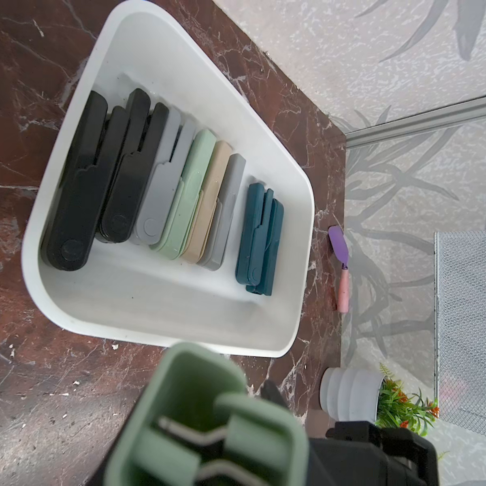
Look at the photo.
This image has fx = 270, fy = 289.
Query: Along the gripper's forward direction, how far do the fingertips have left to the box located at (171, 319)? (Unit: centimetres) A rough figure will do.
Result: I'd say 18 centimetres.
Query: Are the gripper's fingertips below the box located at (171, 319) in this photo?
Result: Yes.
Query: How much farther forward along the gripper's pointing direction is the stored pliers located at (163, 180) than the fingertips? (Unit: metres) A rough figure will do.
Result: 0.21 metres.
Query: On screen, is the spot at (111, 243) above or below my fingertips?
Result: The spot at (111, 243) appears above the fingertips in the image.
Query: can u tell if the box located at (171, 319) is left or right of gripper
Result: I'm going with left.
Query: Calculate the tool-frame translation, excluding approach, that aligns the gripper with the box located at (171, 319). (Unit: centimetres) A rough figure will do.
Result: It's 4 centimetres to the left and 13 centimetres down.
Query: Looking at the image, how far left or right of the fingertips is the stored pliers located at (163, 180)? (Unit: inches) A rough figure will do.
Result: I'd say 2 inches to the left.
